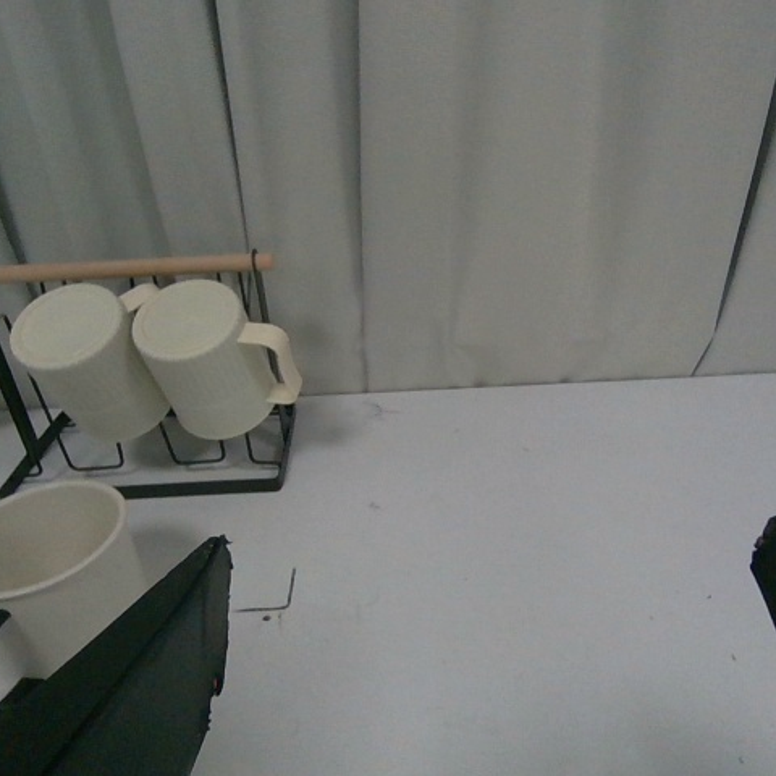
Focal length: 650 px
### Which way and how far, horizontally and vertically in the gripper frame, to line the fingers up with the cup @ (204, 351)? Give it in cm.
left by 14.7 / down by 11.7

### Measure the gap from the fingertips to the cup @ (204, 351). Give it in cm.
35.8

